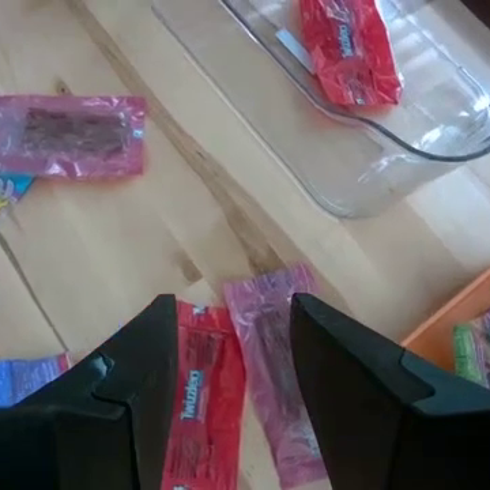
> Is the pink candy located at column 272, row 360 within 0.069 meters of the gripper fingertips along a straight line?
no
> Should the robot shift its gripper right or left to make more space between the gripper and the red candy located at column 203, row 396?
right
